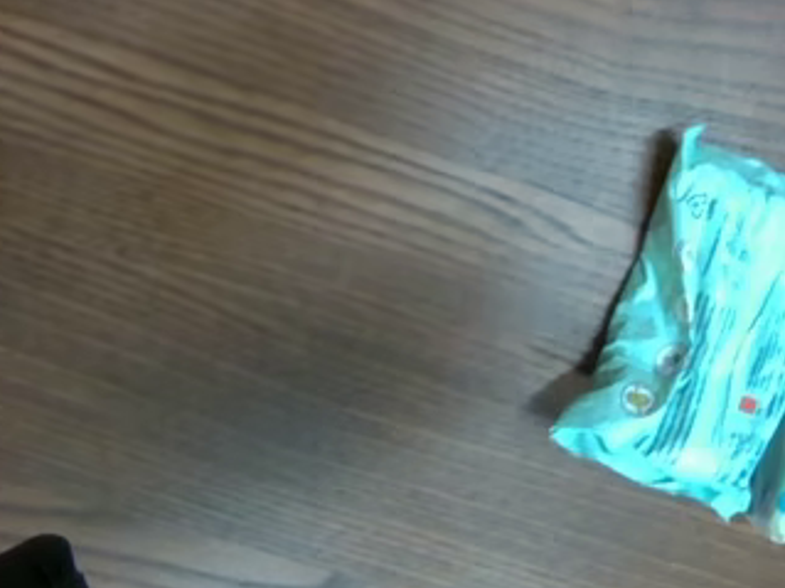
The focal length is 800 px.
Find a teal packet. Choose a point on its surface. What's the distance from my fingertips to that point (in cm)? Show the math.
Where the fingertips would meet: pixel (470, 585), depth ~ 9.5 cm
Teal packet: pixel (746, 266), depth ~ 27.4 cm
Ahead = object depth - fingertip depth = 27.4 - 9.5 = 17.9 cm
Right of the fingertips ~ 9.3 cm
Down from the fingertips ~ -4.6 cm
Total distance = sqrt(ahead**2 + right**2 + down**2) = sqrt(17.9**2 + 9.3**2 + (-4.6)**2) = 20.7 cm
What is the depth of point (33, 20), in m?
0.270
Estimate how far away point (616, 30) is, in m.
0.286
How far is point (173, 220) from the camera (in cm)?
28.3
